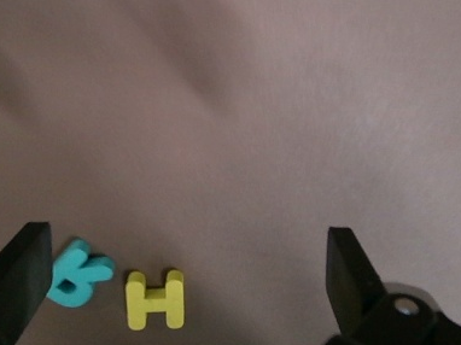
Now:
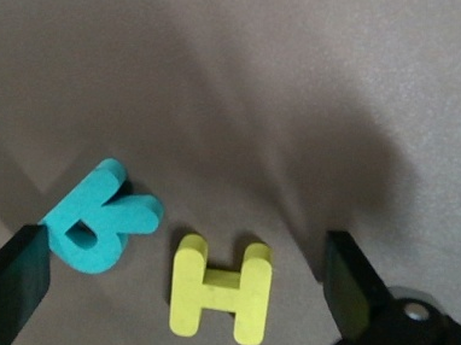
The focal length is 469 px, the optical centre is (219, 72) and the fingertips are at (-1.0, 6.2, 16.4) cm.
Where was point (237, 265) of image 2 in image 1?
[163, 284]
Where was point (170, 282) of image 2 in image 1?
[125, 302]
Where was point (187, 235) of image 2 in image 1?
[132, 272]
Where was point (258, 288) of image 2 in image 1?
[176, 295]
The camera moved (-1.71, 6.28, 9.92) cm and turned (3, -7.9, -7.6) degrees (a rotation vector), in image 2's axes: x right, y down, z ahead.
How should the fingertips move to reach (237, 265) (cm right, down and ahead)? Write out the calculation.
In image 1: (163, 284)
Lens distortion: small
With the camera's turn undone = (163, 284) rotated by (-3, 7.9, 7.6) degrees = (198, 307)
Disparity in y = 307 - 265 = 42 px
Pixels from centre = 307 - 72 = 235 px
Depth = (focal length * move down - pixels from centre * move ahead) / disparity = (469 * 6.28 - 235 * 9.92) / 42 = (2945.32 - 2331.2) / 42 = 614.12 / 42 = 14.6 cm
Right of the camera = (x - centre x) * depth / focal length = (237 - 219) * 14.6 / 469 = 0.6 cm
Down from the camera = (y - centre y) * depth / focal length = (265 - 72) * 14.6 / 469 = 6.0 cm
From the fingertips = (right, down, depth) - fingertips = (0.6, 6.0, 14.6) - (-1.0, 6.2, 16.4) = (1.6, -0.2, -1.8) cm
If I closed now, would that point be between the fingertips? yes
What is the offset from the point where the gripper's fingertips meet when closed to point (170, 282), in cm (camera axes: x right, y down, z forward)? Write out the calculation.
In image 1: (125, 302)
Lens distortion: small
With the camera's turn undone = (125, 302) rotated by (-3, 7.9, 7.6) degrees = (158, 317)
Disparity in y = 317 - 282 = 35 px
Pixels from centre = 317 - 72 = 245 px
Depth = (focal length * move down - pixels from centre * move ahead) / disparity = (469 * 6.28 - 245 * 9.92) / 35 = (2945.32 - 2430.4) / 35 = 514.92 / 35 = 14.7 cm
Right of the camera = (x - centre x) * depth / focal length = (170 - 219) * 14.7 / 469 = -1.5 cm
Down from the camera = (y - centre y) * depth / focal length = (282 - 72) * 14.7 / 469 = 6.6 cm
From the fingertips = (right, down, depth) - fingertips = (-1.5, 6.6, 14.7) - (-1.0, 6.2, 16.4) = (-0.5, 0.4, -1.7) cm
If I closed now, would that point be between the fingertips? yes
